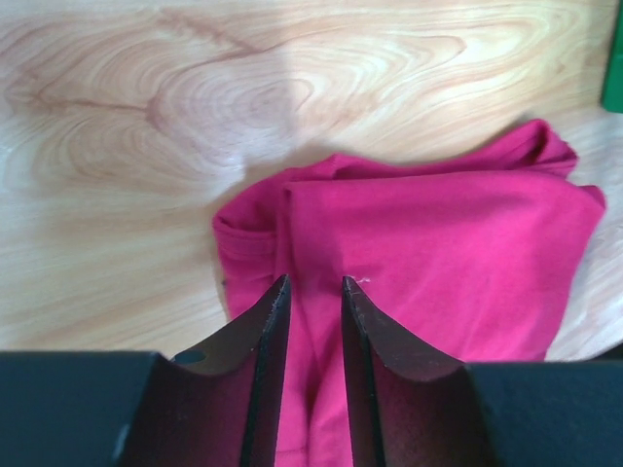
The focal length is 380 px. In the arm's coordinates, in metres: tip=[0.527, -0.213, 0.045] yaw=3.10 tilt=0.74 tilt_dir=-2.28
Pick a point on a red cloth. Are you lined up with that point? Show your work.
Red cloth: at (463, 247)
Spot straight below the gripper: (307, 282)
Offset right in the picture ~ 0.084 m
Offset up in the picture ~ 0.003 m
Picture right, in the arm's axes = (cos(yaw), sin(yaw)) = (cos(3.10), sin(3.10)) = (-0.999, 0.042)
Picture up, in the arm's axes = (-sin(yaw), cos(yaw)) = (-0.042, -0.999)
Move = offset right * picture right + offset up * picture up = 0.084 * (-0.999, 0.042) + 0.003 * (-0.042, -0.999) = (-0.084, 0.001) m
Goal = tip + move = (0.527, -0.213) + (-0.084, 0.001) = (0.443, -0.212) m
Distance to move = sqrt((-0.084)**2 + 0.001**2) = 0.084 m
Lined up (within 0.02 m)? 0.084 >= 0.02, so no
